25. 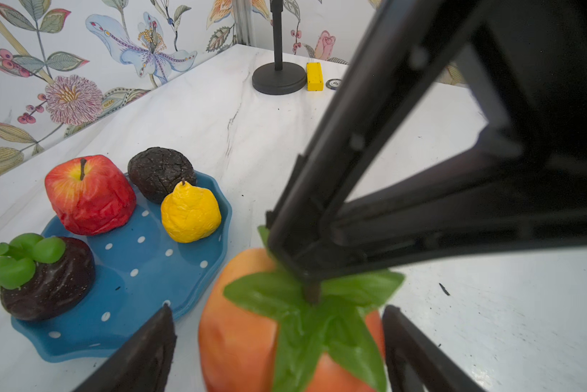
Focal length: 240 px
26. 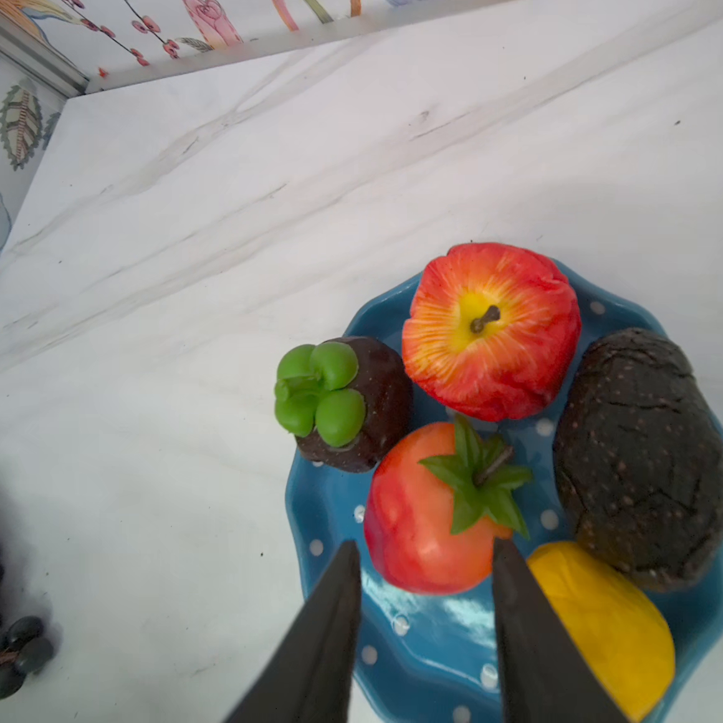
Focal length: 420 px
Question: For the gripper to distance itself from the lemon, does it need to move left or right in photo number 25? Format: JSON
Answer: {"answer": "right"}

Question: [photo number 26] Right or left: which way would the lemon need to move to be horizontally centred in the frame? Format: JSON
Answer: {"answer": "left"}

